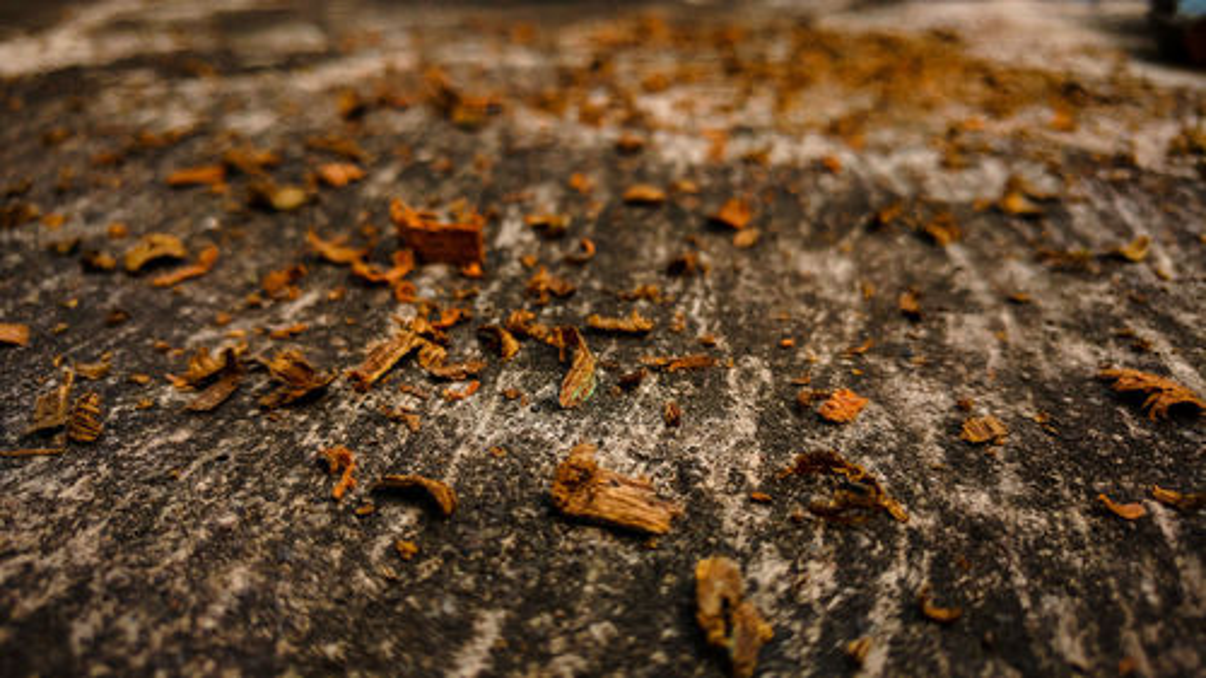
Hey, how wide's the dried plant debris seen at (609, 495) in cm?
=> 0.7
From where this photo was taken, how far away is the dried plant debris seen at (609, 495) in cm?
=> 9.6
